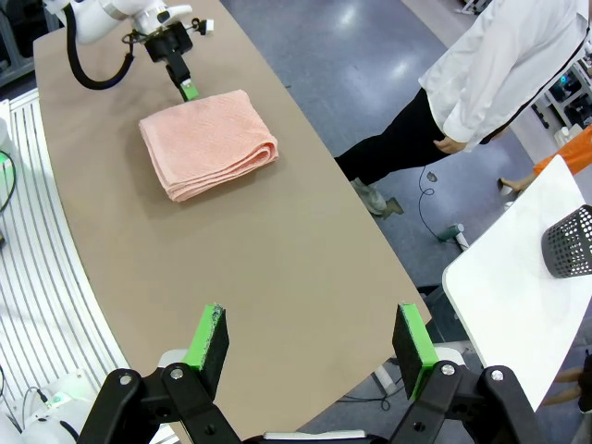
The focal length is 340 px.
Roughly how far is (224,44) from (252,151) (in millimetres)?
399

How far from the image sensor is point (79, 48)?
0.68 metres

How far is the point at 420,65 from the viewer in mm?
2527

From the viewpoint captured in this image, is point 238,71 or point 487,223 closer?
point 238,71

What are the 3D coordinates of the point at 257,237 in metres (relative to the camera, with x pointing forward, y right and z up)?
(0.663, -0.079, -0.020)

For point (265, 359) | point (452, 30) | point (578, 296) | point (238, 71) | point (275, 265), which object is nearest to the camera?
point (265, 359)

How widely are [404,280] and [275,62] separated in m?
1.80

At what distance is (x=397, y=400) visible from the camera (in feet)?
5.05

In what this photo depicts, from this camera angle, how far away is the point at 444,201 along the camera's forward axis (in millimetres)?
2058

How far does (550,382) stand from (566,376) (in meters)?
1.23

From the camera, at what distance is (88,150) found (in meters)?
0.61

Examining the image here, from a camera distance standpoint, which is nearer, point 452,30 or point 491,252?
point 491,252

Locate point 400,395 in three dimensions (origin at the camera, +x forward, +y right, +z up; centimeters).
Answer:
(155.4, 54.3, -88.2)

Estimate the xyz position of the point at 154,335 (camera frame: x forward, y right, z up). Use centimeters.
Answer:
(54.3, -25.5, -19.3)

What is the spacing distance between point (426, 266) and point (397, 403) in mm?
787

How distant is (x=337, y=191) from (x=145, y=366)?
1.770 feet

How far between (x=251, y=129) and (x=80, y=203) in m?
0.39

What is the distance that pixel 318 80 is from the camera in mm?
2069

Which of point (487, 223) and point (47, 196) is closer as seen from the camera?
point (47, 196)

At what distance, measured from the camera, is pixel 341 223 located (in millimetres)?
730

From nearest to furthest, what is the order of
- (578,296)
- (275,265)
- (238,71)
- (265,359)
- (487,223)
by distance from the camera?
(265,359) → (275,265) → (238,71) → (578,296) → (487,223)

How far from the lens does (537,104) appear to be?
326.4 centimetres

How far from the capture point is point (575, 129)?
120.70 inches
